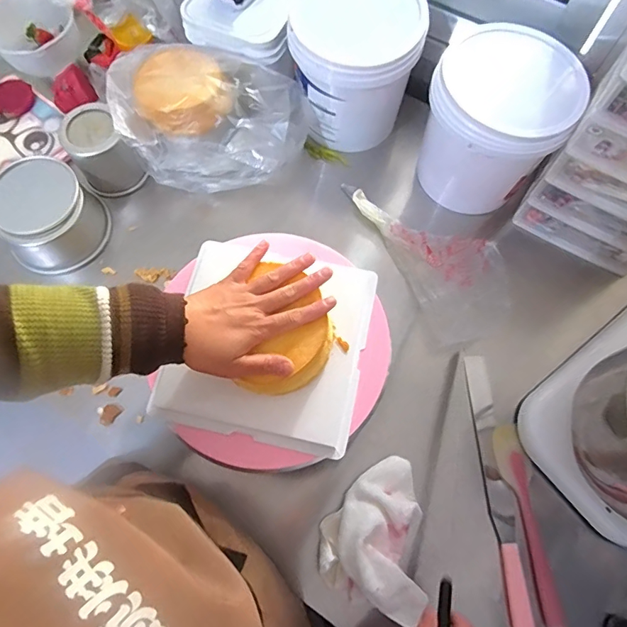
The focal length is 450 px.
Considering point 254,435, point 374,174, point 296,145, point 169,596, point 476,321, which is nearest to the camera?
point 169,596

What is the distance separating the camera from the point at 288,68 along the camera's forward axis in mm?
728

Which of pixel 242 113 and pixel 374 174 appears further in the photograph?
pixel 374 174

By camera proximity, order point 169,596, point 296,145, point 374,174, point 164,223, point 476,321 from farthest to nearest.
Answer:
point 374,174
point 164,223
point 296,145
point 476,321
point 169,596

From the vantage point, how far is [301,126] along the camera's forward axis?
0.73m

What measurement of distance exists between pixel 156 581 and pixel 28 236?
1.812ft

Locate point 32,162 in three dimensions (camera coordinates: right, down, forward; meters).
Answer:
(-0.434, -0.233, 0.690)

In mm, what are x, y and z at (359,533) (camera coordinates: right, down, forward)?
(55, 265, 539)

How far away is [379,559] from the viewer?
540mm

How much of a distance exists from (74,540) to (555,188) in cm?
69.4

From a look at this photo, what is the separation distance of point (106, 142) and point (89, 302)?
0.38 m

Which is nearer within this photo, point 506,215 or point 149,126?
point 149,126

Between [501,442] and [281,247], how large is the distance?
1.353ft

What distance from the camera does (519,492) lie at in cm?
60.1

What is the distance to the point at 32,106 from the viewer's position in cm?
77.8

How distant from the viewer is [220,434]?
1.663ft

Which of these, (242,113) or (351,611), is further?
(242,113)

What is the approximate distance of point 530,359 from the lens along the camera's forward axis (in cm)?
96.5

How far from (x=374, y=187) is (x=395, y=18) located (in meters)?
0.38

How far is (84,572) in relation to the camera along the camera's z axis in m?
0.27

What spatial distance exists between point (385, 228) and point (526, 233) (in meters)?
0.25

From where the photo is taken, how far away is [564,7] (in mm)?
622

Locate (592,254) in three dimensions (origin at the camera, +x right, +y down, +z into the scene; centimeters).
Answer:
(44.2, -9.4, 70.8)
